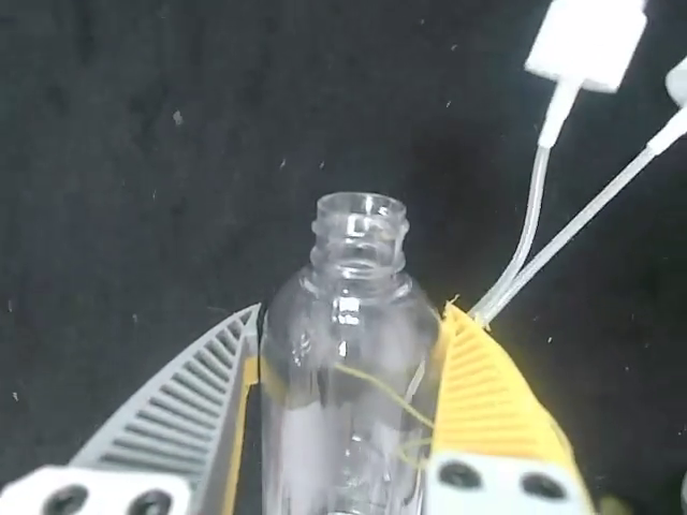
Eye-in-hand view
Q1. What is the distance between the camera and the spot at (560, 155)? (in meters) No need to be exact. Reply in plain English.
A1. It's 0.14 m away.

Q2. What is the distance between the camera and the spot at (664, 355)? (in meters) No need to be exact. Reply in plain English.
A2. It's 0.17 m away.

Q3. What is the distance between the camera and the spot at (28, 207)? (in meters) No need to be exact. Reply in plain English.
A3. It's 0.16 m away.

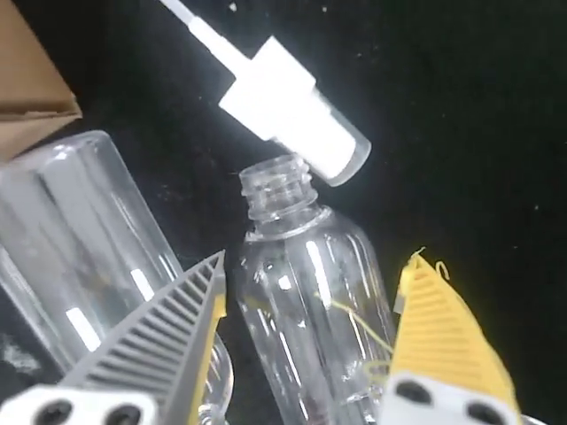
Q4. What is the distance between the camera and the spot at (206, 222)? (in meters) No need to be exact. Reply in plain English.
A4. It's 0.15 m away.

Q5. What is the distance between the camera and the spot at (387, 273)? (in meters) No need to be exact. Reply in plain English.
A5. It's 0.15 m away.

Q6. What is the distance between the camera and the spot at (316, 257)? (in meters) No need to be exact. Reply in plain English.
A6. It's 0.11 m away.

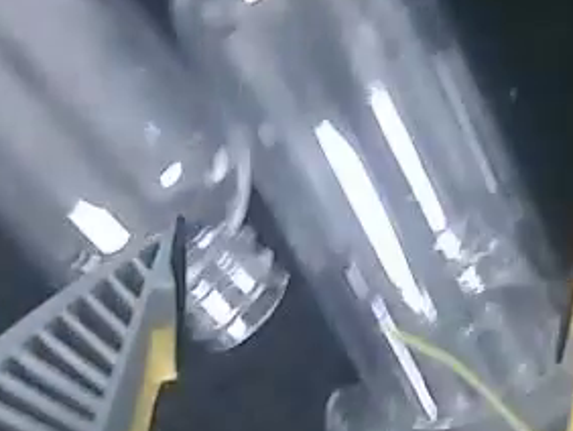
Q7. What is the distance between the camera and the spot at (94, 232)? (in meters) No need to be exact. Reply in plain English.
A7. It's 0.17 m away.

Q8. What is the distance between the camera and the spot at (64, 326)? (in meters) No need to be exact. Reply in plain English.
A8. It's 0.11 m away.

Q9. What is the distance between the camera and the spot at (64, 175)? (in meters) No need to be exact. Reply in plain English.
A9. It's 0.17 m away.

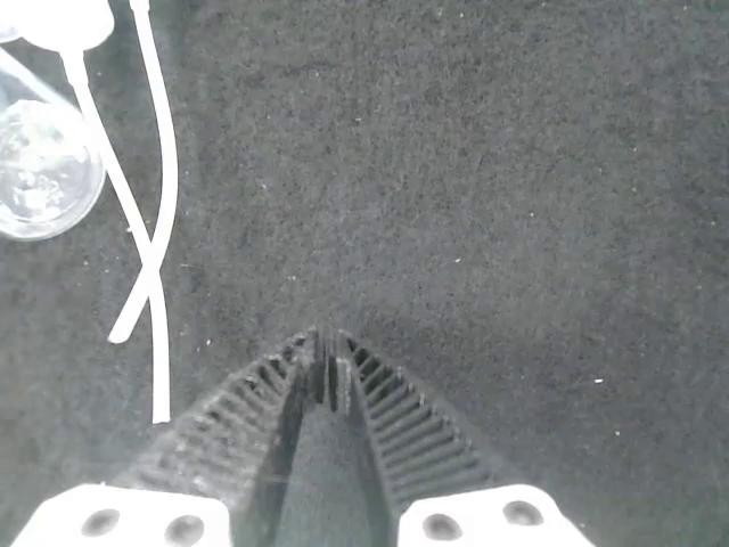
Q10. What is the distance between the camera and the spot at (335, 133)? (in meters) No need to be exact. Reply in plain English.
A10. It's 0.18 m away.

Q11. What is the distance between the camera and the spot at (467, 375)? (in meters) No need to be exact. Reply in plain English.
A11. It's 0.17 m away.

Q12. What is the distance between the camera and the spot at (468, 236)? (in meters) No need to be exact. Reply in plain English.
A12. It's 0.17 m away.

